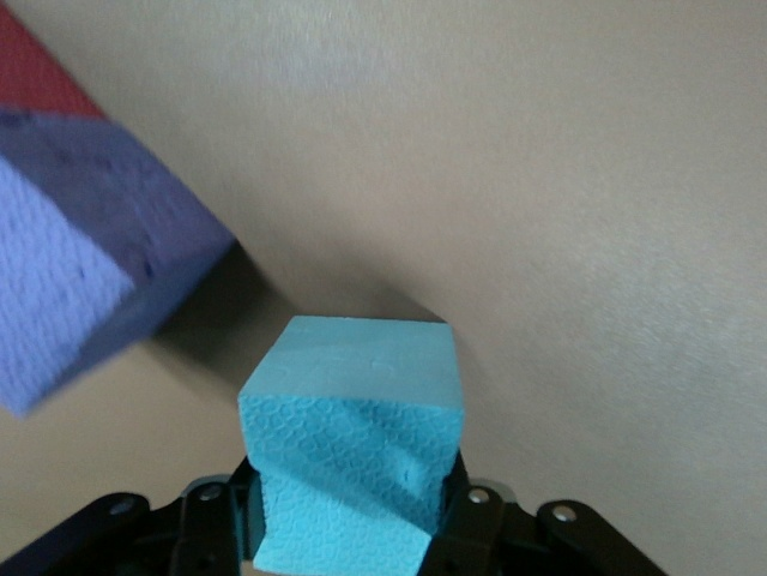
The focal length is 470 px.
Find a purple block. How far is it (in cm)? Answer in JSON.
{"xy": [108, 243], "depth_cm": 11.8}
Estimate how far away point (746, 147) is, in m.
0.151
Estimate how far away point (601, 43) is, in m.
0.147
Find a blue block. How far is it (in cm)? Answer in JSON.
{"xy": [352, 402], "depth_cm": 12.1}
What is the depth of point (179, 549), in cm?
8.8
